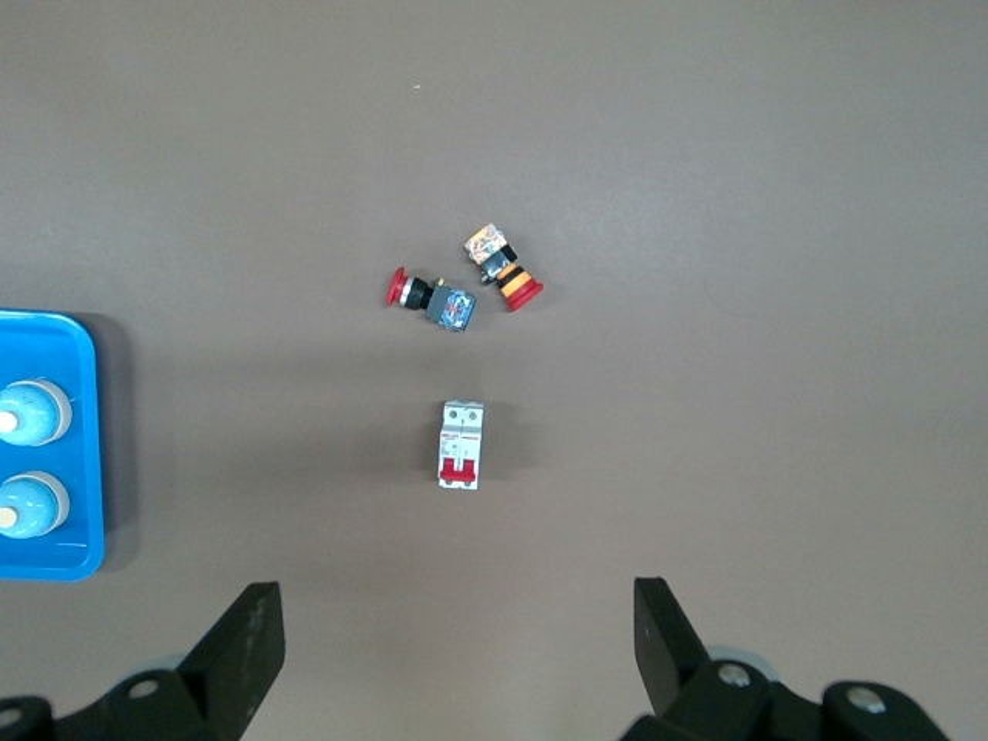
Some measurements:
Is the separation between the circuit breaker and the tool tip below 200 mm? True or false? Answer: false
